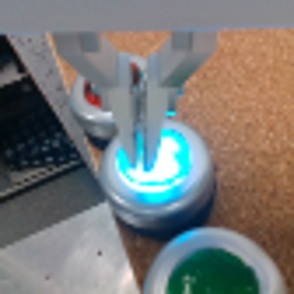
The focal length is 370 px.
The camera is 0.211 m above the table.
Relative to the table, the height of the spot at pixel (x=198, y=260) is 0.042 m.
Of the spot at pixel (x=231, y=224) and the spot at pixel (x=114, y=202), the spot at pixel (x=231, y=224) is lower.
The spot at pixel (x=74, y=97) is 0.038 m above the table.
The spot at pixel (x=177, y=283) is 0.042 m above the table.
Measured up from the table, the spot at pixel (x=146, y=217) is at 0.031 m.
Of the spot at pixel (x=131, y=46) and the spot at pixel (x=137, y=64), the spot at pixel (x=131, y=46) is lower.
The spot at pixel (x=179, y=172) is 0.039 m above the table.
